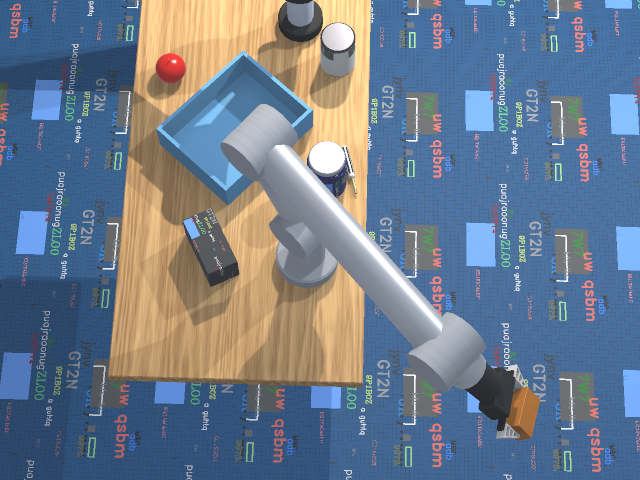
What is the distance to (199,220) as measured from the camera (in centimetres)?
296.4

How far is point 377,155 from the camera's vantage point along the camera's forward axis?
4020 millimetres

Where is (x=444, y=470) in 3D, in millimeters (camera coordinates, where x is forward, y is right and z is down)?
(3690, 311, 575)

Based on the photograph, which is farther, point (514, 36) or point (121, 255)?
point (514, 36)

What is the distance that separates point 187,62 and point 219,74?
0.13 metres

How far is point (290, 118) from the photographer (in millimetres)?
3128

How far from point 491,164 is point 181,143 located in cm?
117.6

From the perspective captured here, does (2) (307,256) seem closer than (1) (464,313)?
Yes

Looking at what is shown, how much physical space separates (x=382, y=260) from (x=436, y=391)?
1221 millimetres

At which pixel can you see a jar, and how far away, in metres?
(329, 165), 2.950 metres

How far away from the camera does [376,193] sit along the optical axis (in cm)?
397.8

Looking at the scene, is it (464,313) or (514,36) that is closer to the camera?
(464,313)

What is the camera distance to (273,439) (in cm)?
372.3

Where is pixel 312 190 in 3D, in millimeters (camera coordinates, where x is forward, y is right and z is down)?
(2627, -13, -88)

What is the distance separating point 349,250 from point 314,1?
2.626 feet

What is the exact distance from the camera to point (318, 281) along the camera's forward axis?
2.96 m

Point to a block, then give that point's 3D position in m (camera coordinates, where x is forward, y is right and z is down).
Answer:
(523, 412), at (2.724, 0.375, 0.318)

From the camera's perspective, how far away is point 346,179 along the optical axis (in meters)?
3.05

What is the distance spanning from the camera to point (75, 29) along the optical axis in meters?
4.17
